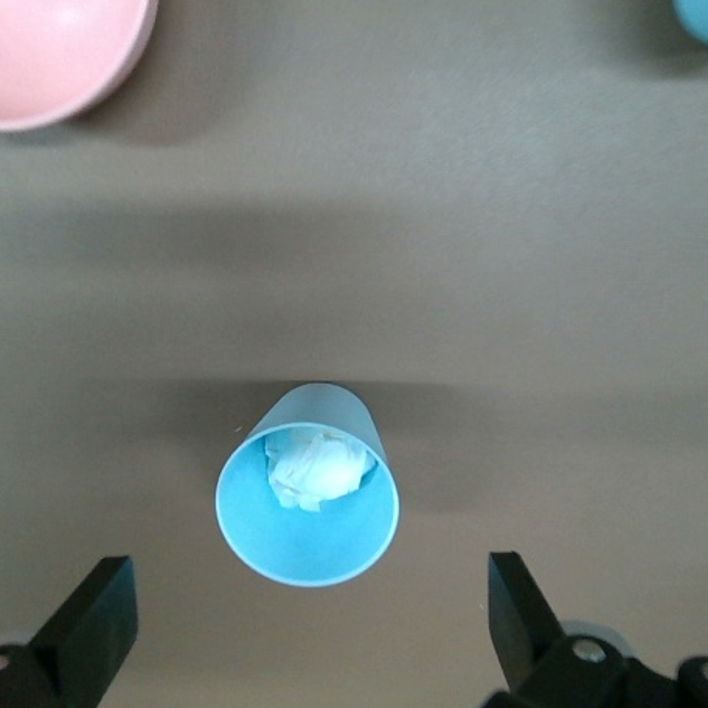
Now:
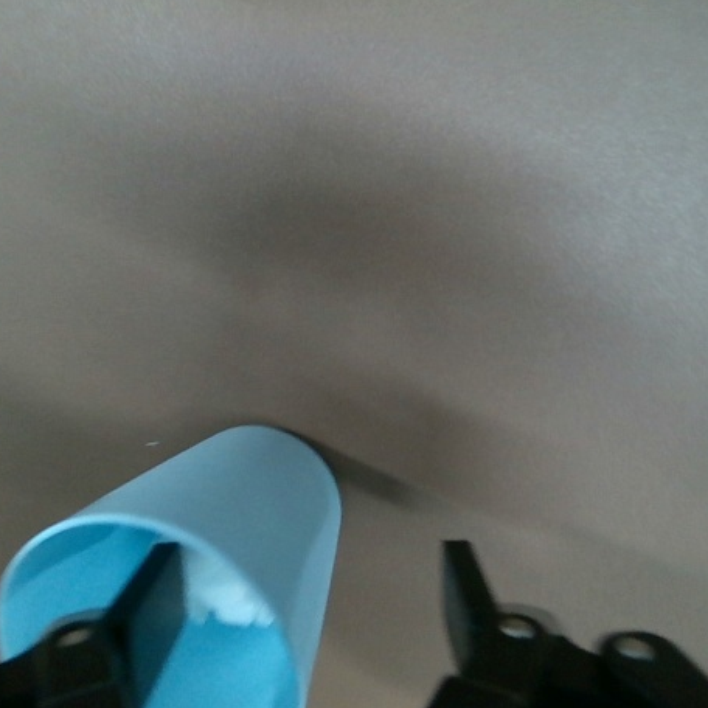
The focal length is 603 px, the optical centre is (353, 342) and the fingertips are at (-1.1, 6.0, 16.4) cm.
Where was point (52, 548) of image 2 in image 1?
[234, 466]
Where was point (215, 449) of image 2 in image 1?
[290, 398]
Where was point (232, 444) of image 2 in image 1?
[297, 394]
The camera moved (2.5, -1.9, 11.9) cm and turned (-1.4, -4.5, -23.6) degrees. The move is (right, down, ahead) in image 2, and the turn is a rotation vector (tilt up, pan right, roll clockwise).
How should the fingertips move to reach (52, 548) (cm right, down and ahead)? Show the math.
Same point in image 1: (234, 466)
Lens distortion: small
With the camera's turn undone = (234, 466) rotated by (1.4, 4.5, 23.6) degrees = (246, 402)
Parallax in x = 246 - 52 = 194 px
Pixels from centre = 246 - 353 = -107 px
Depth = (focal length * move right - pixels from centre * move ahead) / parallax = (603 * 2.5 - (-107) * 11.9) / 194 = (1507.5 - (-1273.3)) / 194 = 2780.8 / 194 = 14.3 cm
Right of the camera = (x - centre x) * depth / focal length = (52 - 353) * 14.3 / 603 = -7.1 cm
Down from the camera = (y - centre y) * depth / focal length = (548 - 342) * 14.3 / 603 = 4.9 cm
Offset = (right, down, depth) - fingertips = (-7.1, 4.9, 14.3) - (-1.1, 6.0, 16.4) = (-6.0, -1.1, -2.1) cm
Would closing now pinch that exact spot? no
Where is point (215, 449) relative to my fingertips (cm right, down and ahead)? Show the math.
Same point in image 1: (290, 398)
Lens distortion: small
With the camera's turn undone = (290, 398) rotated by (1.4, 4.5, 23.6) degrees = (322, 363)
Parallax in x = 322 - 215 = 107 px
Pixels from centre = 322 - 353 = -31 px
Depth = (focal length * move right - pixels from centre * move ahead) / parallax = (603 * 2.5 - (-31) * 11.9) / 107 = (1507.5 - (-368.9)) / 107 = 1876.4 / 107 = 17.5 cm
Right of the camera = (x - centre x) * depth / focal length = (215 - 353) * 17.5 / 603 = -4.0 cm
Down from the camera = (y - centre y) * depth / focal length = (449 - 342) * 17.5 / 603 = 3.1 cm
Offset = (right, down, depth) - fingertips = (-4.0, 3.1, 17.5) - (-1.1, 6.0, 16.4) = (-2.9, -2.9, 1.1) cm
Would closing now pinch that exact spot? no
